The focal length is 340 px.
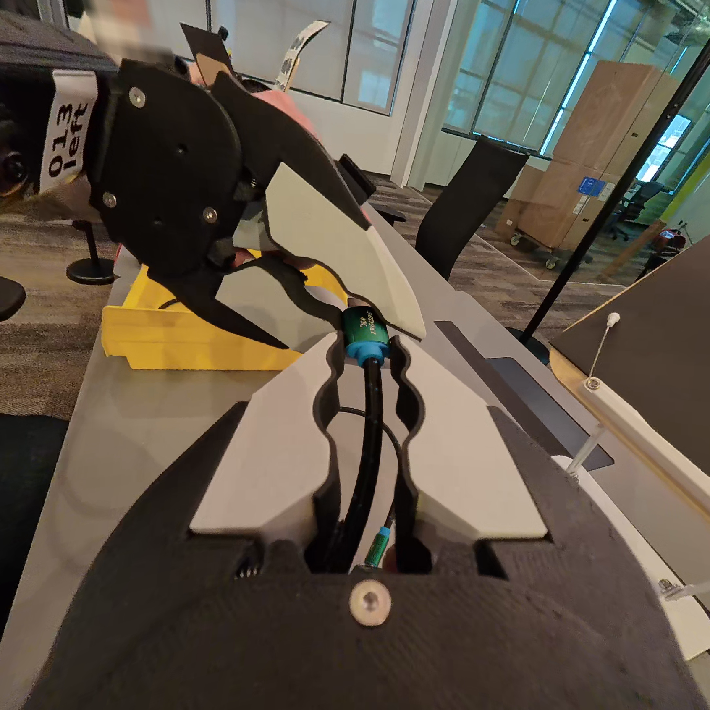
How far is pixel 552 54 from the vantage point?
4706mm

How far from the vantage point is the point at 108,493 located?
320 millimetres

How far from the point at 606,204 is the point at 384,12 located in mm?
4352

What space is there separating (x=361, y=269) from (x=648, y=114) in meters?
4.133

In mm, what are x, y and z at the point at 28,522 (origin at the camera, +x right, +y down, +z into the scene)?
(-303, 157, 320)

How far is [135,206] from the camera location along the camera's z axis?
145 millimetres

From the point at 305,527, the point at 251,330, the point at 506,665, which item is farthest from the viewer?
the point at 251,330

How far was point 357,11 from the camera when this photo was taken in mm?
4132

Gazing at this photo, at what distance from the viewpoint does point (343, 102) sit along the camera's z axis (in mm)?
4603

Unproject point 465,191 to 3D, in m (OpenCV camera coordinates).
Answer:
(0.420, -0.614, 1.301)

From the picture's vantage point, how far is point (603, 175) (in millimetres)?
3060

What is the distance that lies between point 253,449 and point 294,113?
0.573ft

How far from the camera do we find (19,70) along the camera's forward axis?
8.6cm

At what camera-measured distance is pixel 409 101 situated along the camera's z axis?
15.732 ft

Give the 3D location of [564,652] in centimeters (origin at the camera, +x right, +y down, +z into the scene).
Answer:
(2.8, 4.0, 4.2)

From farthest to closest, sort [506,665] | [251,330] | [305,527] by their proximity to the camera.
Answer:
[251,330] → [305,527] → [506,665]

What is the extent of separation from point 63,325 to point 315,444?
1.857 meters

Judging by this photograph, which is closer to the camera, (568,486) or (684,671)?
(684,671)

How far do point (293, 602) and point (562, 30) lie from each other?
6.797 meters

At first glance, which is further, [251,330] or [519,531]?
[251,330]

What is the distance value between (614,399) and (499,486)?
1.010 ft

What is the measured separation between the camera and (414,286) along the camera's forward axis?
0.846m
